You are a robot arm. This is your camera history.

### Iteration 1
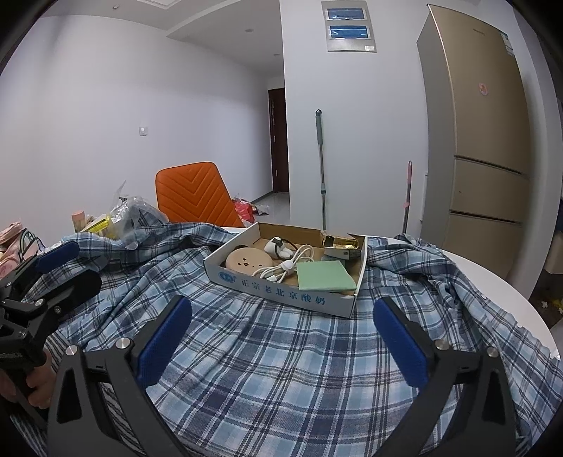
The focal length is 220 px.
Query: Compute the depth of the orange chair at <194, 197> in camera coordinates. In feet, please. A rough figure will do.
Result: 3 feet
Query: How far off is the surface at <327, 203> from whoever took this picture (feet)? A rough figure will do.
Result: 5 feet
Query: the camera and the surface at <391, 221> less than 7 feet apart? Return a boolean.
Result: True

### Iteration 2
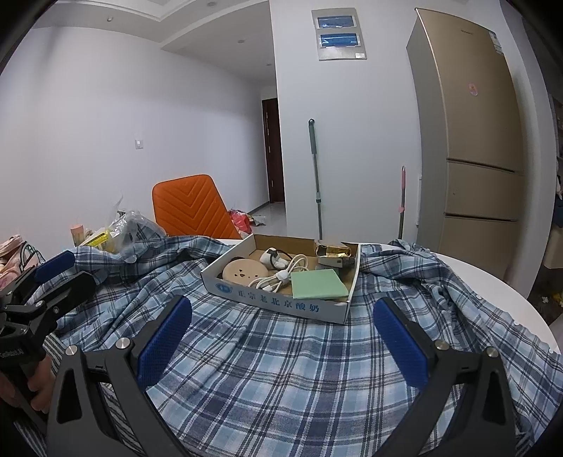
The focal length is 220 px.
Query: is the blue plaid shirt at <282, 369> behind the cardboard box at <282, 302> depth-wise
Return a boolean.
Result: False
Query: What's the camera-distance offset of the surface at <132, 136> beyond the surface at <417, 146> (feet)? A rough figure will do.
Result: 1 foot
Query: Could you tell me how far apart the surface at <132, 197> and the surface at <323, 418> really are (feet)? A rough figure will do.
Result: 7 feet
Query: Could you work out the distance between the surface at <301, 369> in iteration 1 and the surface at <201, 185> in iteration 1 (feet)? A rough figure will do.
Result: 3 feet
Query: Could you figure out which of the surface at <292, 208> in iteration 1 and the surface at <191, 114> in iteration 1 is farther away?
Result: The surface at <191, 114> in iteration 1
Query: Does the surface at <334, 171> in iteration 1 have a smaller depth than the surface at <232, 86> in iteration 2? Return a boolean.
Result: True
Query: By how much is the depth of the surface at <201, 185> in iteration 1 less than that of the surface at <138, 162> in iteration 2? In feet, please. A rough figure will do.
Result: 2 feet
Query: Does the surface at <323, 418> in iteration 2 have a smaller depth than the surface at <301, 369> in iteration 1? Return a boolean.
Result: True
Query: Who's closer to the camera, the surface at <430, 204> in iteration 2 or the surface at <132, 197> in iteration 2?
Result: The surface at <430, 204> in iteration 2
